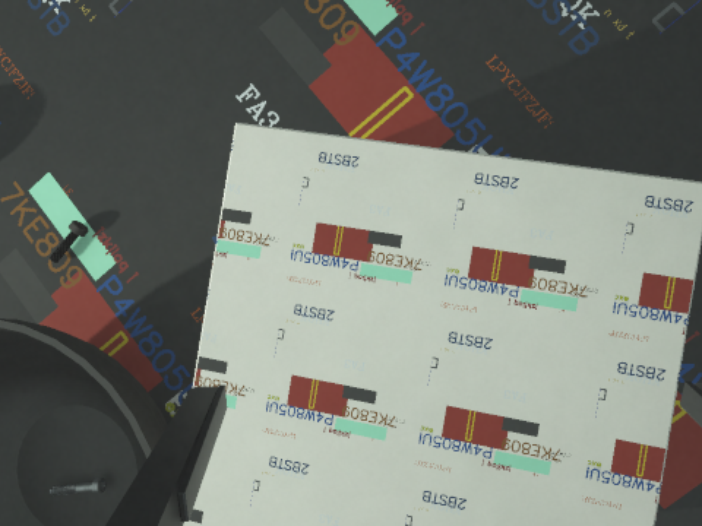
distance camera the box at <442, 336>
In mm, please. Leave out the unit. 175
Measure how far the box at <442, 336> and the bolt at <69, 240> are from each other. In mm, please. Leave out the unit. 219
Quick one: depth of the bowl at <6, 425> in mm? Leave out the unit. 295
Depth of the bolt at <69, 240> from the viewer in mm? Leave out the unit. 293
